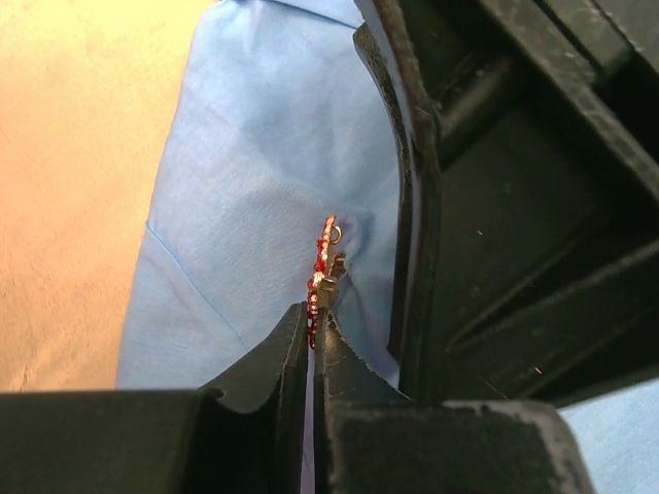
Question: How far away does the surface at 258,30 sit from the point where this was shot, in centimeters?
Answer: Approximately 20.7 centimeters.

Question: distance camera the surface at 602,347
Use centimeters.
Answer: 8.3 centimeters.

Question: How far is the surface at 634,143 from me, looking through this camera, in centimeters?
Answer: 6.4 centimeters, roughly.

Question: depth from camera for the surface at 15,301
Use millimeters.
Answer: I'd say 184 millimeters.

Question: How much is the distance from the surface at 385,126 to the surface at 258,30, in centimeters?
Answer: ~8.4 centimeters

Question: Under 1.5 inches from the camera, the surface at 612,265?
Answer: no

